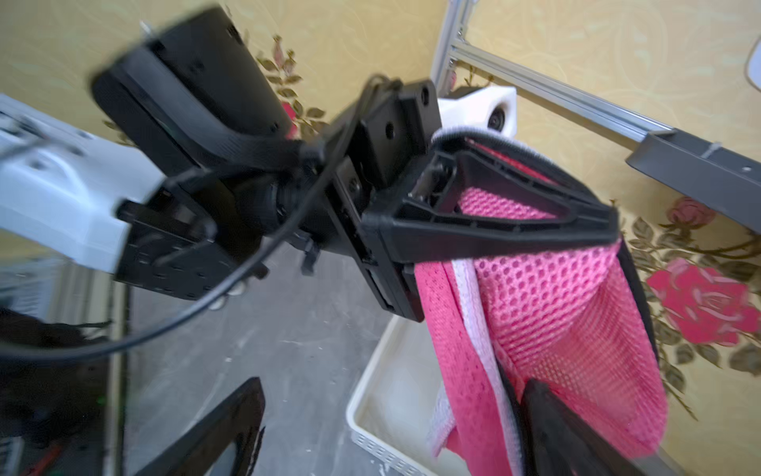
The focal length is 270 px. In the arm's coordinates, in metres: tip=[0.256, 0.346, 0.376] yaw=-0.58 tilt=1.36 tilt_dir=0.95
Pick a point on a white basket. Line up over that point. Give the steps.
White basket: at (389, 410)
Going straight down, the gripper lands: below the picture
Error right in the picture ≈ 0.077 m
Error up in the picture ≈ 0.133 m
Picture right, in the arm's axes = (cos(yaw), sin(yaw)) = (cos(-0.58), sin(-0.58)) = (0.836, -0.548)
Picture up, in the arm's axes = (-sin(yaw), cos(yaw)) = (0.548, 0.836)
Move = error right * picture right + error up * picture up = 0.077 * (0.836, -0.548) + 0.133 * (0.548, 0.836) = (0.137, 0.069) m
New position = tip + move = (0.256, 0.346) + (0.137, 0.069) = (0.393, 0.415) m
Length of the move = sqrt(0.137^2 + 0.069^2) = 0.153 m
Already lined up (within 0.02 m)? 0.153 >= 0.02, so no
